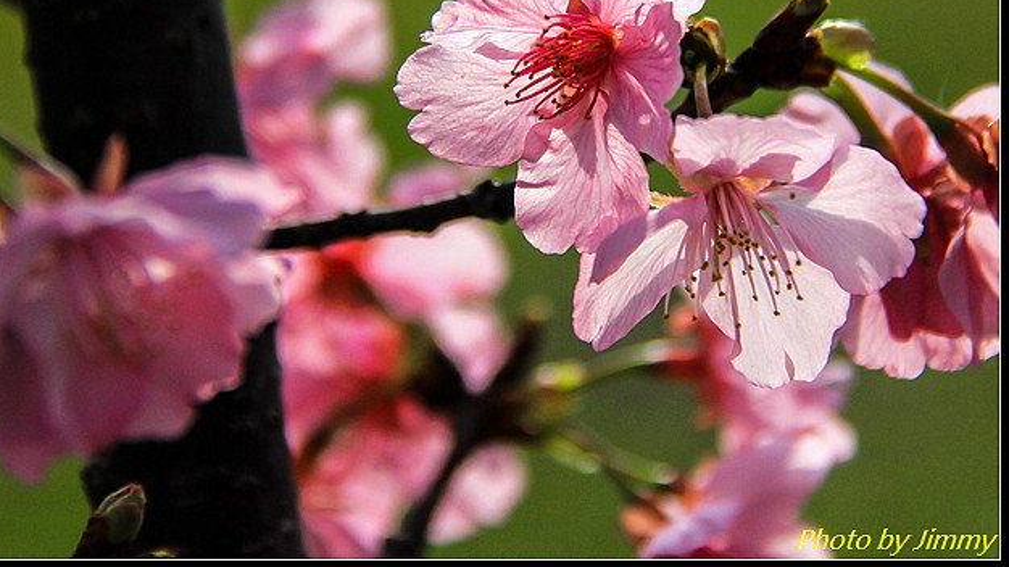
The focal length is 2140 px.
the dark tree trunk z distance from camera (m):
0.273
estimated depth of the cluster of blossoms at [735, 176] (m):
0.238
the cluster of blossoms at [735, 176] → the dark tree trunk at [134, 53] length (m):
0.080
